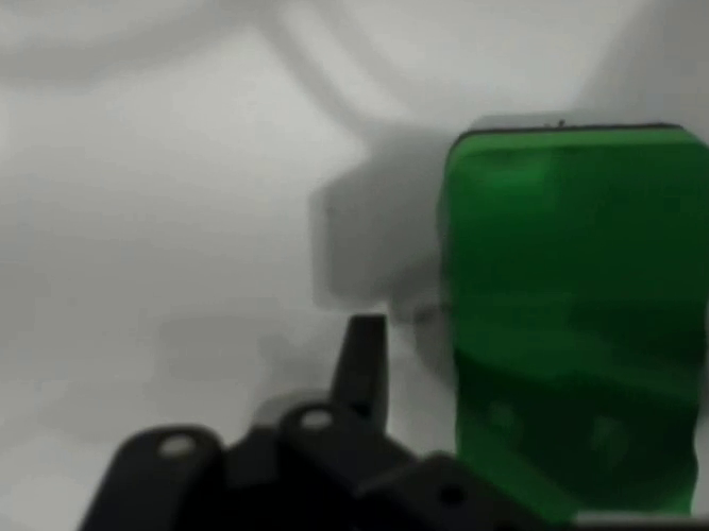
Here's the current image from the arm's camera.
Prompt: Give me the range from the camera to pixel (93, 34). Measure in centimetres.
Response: 16.7 cm

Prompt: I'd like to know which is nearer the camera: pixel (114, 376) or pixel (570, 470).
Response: pixel (570, 470)

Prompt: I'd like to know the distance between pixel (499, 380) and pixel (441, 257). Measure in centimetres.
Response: 3.0 cm

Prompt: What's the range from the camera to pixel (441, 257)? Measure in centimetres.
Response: 17.3 cm

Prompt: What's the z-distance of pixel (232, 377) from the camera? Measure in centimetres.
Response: 19.2 cm

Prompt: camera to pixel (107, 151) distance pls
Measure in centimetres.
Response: 17.6 cm

